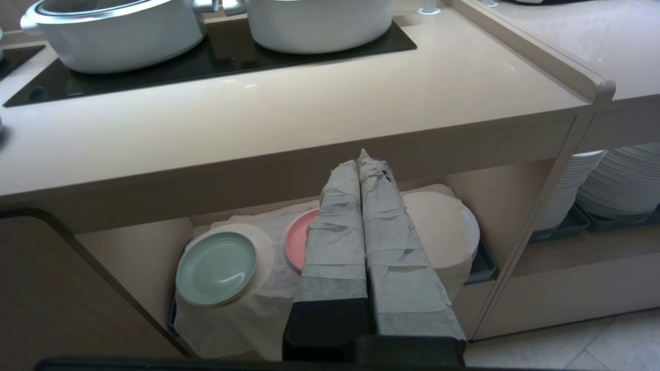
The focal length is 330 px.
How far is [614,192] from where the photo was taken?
0.838m

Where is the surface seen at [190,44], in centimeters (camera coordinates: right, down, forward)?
(-30.7, -30.8, 70.7)

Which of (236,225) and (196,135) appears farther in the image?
(236,225)

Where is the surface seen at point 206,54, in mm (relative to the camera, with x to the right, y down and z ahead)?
(-270, -284, 705)

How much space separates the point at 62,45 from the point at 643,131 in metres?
1.028

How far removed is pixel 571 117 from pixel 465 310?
1.984 feet

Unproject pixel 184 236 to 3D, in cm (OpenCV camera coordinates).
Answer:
(-41.4, 14.1, 92.1)

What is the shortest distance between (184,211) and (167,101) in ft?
0.706

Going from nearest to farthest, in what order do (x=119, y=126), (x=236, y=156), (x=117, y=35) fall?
1. (x=236, y=156)
2. (x=119, y=126)
3. (x=117, y=35)

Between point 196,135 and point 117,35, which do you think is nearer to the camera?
point 196,135

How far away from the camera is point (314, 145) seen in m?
0.437

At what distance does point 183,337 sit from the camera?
75.6cm

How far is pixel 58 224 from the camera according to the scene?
45.9 cm

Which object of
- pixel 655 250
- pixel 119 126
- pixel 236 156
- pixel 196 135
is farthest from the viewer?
pixel 655 250

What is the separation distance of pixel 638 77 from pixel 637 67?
0.035 metres

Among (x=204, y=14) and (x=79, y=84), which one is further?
(x=204, y=14)

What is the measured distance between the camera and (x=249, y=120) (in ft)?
1.630

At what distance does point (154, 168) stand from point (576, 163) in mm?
807

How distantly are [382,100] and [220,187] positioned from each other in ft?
0.897

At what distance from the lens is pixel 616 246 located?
2.810ft

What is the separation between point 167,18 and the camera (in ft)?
2.104

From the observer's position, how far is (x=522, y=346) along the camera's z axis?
105.9cm

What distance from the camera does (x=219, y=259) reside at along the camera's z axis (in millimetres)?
805
